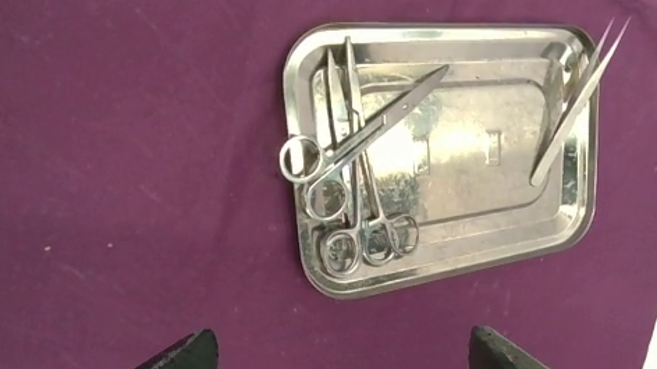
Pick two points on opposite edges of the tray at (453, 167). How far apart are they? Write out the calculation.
Physical size ≈ 16.6 cm
Edge pixels: (435, 26), (455, 273)
Size in pixels = √((455 - 435)² + (273 - 26)²) = 248 px
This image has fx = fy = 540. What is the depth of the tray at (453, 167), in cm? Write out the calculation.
Distance from the camera = focal length × physical size / size in pixels = 540 × 16.6 / 248 = 36.1 cm
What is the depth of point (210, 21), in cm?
28.7
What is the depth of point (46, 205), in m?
0.27
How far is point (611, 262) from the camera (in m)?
0.47
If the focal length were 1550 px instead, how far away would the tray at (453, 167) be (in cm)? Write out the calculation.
Distance from the camera = focal length × physical size / size in pixels = 1550 × 16.6 / 248 = 103.8 cm
